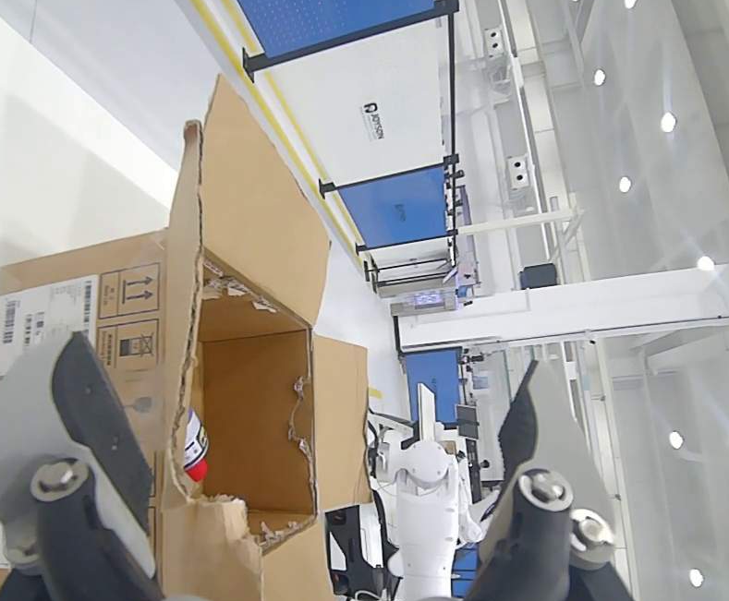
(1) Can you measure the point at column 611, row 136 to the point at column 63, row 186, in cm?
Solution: 742.8
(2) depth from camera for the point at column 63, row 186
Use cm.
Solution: 39.1
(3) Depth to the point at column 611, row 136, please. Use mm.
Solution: 6525
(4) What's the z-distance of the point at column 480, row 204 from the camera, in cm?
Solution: 634.4
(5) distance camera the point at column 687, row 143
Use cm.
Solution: 548.9
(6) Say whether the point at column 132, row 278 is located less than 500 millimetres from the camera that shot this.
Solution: Yes.
